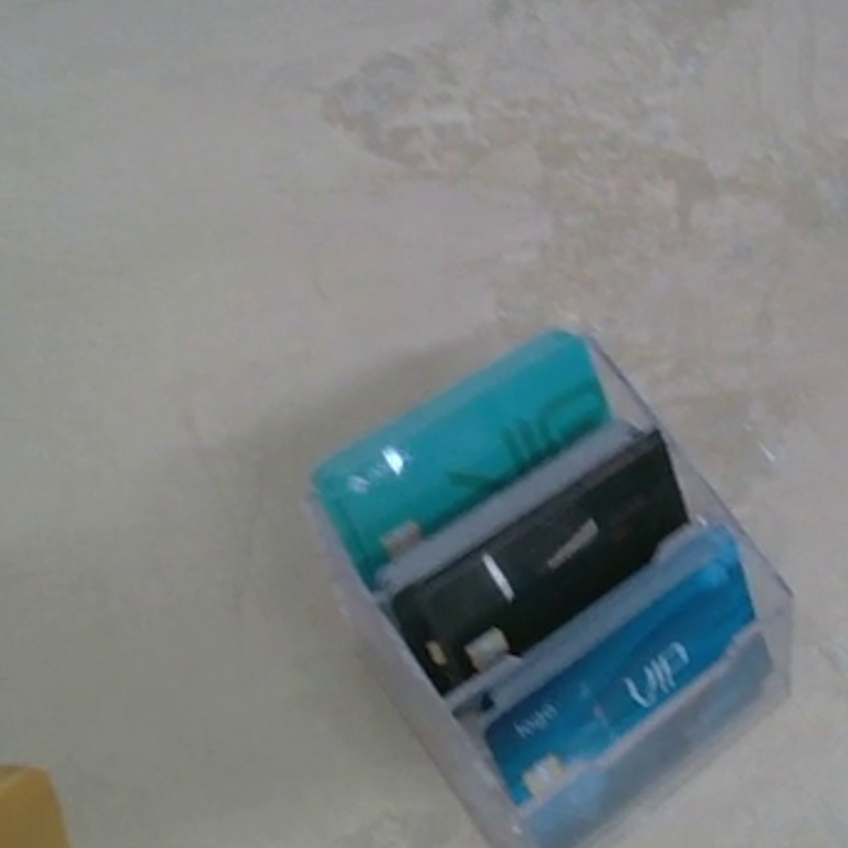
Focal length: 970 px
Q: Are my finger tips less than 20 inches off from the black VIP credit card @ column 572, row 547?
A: yep
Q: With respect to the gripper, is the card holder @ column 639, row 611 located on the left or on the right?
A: right
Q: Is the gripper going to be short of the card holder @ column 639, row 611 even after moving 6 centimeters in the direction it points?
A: yep
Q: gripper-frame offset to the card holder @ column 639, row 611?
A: 1.2 inches right, 3.4 inches down and 5.9 inches forward
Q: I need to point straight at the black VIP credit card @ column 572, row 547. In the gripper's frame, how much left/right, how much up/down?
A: 0.5 inches right and 2.9 inches down
